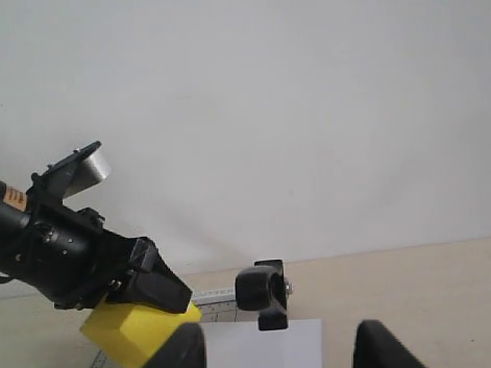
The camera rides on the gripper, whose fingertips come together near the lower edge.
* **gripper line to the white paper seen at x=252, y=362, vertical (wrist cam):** Down: 20.6 cm.
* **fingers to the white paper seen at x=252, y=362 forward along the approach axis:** 28.2 cm.
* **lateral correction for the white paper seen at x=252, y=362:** Left.
